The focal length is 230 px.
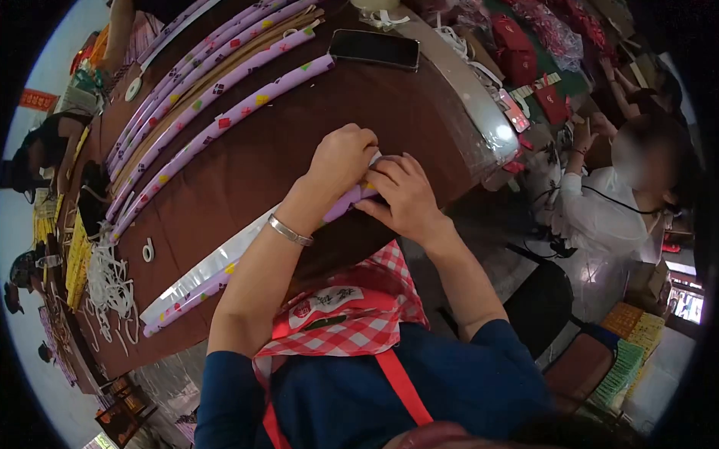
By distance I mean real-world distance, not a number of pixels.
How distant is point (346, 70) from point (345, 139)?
18.4 cm

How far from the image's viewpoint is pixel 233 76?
33.6 cm

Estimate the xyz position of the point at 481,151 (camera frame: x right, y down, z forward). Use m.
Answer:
(0.208, -0.125, 0.346)

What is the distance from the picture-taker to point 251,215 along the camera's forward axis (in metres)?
0.369

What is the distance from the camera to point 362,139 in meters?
0.302

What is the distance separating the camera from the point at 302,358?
208 millimetres

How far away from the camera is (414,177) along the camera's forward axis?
30.9 cm

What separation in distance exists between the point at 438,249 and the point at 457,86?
0.297 metres

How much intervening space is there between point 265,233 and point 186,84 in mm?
420

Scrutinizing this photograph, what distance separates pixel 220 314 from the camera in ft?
0.722

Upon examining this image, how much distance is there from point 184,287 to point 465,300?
516 mm

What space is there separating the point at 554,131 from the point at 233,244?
1.089 m

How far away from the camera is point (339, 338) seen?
0.230 metres

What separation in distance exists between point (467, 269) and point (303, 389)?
272mm

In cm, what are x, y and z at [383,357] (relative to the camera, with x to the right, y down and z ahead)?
(2.5, 13.1, 20.3)

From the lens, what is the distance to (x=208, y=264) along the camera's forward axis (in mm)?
361

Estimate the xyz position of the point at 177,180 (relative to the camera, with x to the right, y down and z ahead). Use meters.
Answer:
(-0.378, -0.094, 0.371)

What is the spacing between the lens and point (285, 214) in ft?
0.888
